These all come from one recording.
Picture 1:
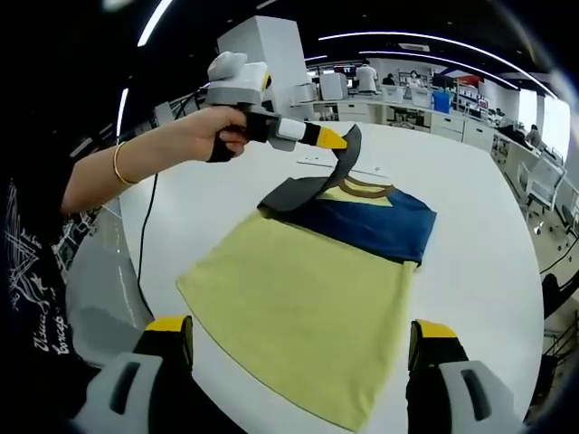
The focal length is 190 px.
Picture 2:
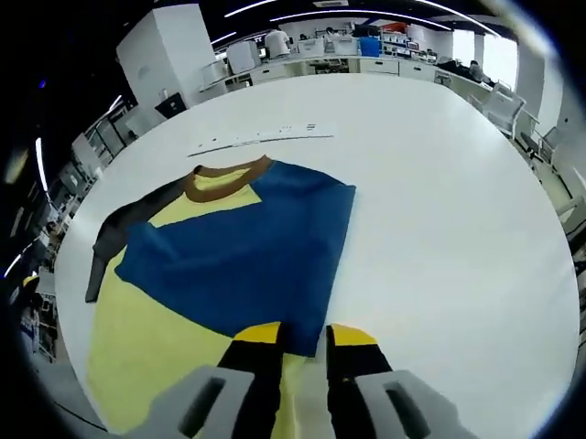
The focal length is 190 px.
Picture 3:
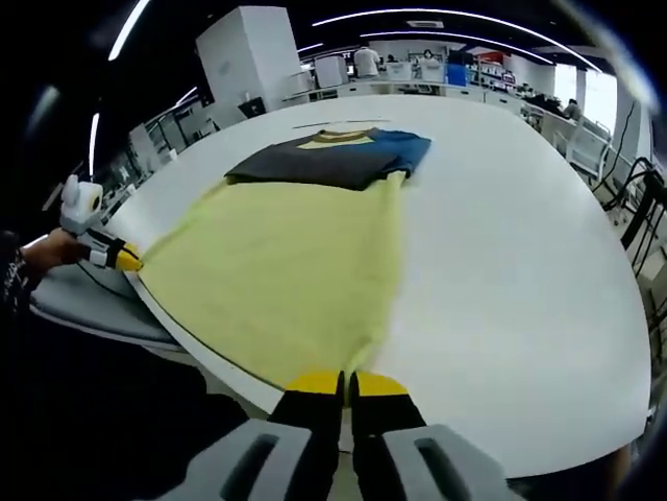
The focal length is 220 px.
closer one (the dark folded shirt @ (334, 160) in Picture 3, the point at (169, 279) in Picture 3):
the point at (169, 279) in Picture 3
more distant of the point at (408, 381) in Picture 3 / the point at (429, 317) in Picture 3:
the point at (429, 317) in Picture 3
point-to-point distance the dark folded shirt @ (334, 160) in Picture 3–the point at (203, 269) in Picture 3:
223 millimeters
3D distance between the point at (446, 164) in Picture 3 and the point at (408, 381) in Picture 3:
276 millimeters
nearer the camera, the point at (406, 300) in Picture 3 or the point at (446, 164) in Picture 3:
the point at (406, 300) in Picture 3
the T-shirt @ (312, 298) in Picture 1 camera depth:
246 millimeters
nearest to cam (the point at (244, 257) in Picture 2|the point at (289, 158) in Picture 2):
the point at (244, 257) in Picture 2
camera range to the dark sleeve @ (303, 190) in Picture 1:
442 millimeters
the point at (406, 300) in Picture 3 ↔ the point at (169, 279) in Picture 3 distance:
261 millimeters
